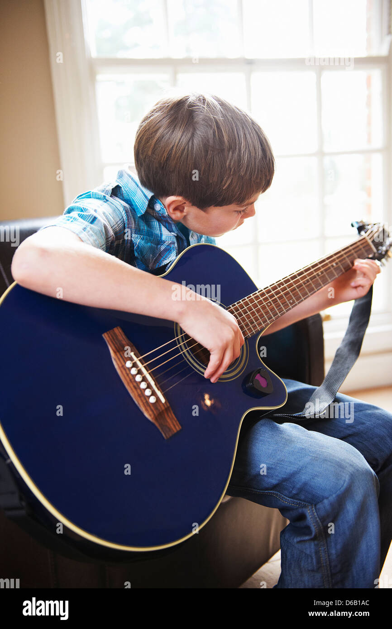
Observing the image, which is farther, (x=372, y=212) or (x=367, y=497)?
(x=372, y=212)

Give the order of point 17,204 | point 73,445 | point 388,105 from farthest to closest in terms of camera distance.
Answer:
1. point 388,105
2. point 17,204
3. point 73,445

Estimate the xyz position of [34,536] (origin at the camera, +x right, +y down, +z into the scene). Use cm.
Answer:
(-23, 32, 63)

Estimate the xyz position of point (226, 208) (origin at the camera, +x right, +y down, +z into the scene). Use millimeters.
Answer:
(65, -226, 935)

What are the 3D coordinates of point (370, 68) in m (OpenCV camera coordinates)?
(0.86, -1.21, 2.15)

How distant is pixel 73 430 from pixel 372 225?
93cm

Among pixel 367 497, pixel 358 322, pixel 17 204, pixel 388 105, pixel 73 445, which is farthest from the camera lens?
pixel 388 105

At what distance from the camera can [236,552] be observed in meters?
1.03

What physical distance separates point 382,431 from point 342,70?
73.0 inches

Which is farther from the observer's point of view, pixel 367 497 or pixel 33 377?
pixel 367 497

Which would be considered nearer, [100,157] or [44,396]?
[44,396]

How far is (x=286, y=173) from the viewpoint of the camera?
2174mm

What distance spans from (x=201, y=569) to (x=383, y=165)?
2.08m

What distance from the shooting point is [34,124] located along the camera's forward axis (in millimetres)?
1631

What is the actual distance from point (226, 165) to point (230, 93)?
1327mm

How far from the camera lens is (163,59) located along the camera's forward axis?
184 centimetres

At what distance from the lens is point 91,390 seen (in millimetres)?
684

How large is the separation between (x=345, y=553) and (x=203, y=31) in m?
1.99

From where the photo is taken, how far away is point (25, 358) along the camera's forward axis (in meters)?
0.66

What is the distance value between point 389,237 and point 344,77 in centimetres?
137

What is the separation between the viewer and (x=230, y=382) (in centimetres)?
83

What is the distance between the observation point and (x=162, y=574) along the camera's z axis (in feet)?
2.95

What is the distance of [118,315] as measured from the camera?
754 mm
